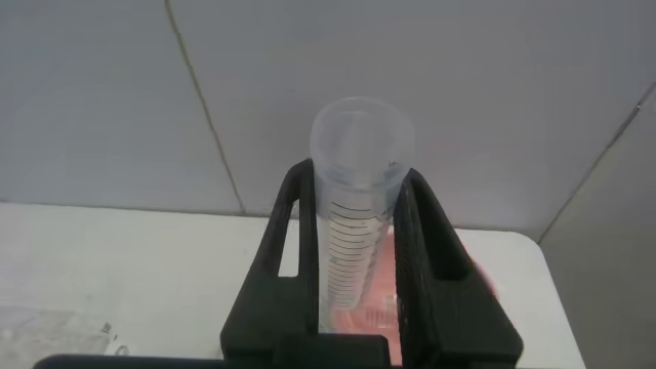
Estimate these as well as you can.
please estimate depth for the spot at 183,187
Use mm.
It's roughly 446 millimetres from the lens.
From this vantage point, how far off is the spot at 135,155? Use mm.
Roughly 410 millimetres from the viewpoint.
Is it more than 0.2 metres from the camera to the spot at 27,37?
yep
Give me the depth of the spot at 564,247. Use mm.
About 437 millimetres from the camera.
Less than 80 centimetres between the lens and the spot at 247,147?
yep
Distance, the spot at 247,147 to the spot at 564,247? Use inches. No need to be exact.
My estimate is 17 inches.
